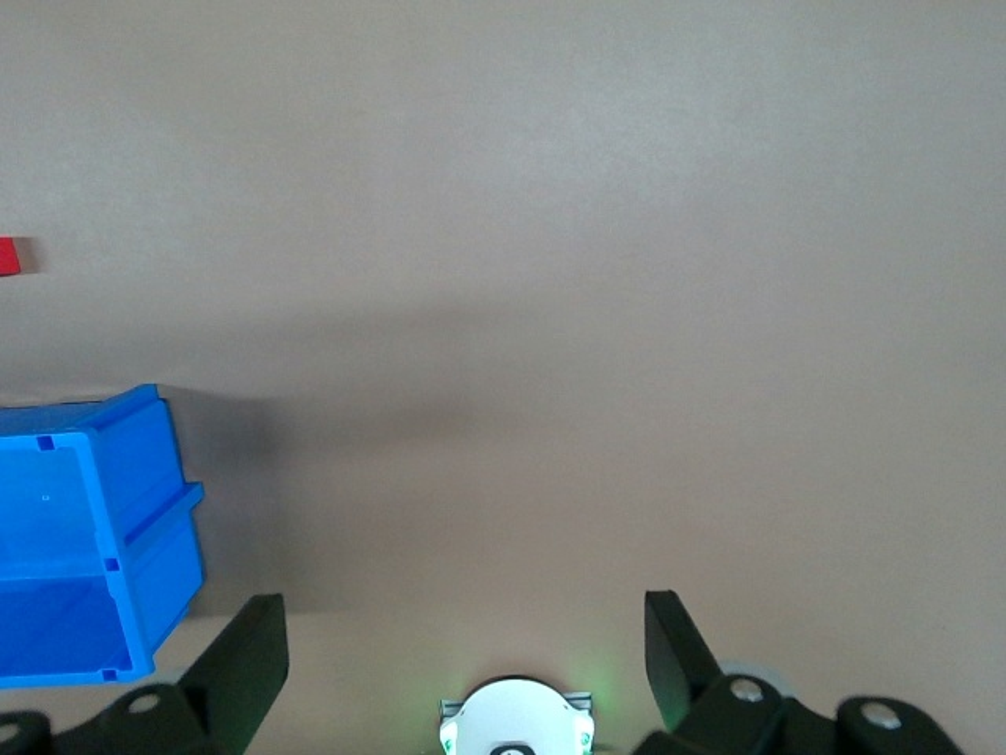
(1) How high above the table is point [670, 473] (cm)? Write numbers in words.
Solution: Zero centimetres.
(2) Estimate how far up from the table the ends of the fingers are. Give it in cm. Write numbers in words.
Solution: Forty-seven centimetres.
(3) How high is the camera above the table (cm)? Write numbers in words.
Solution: Sixty-one centimetres.
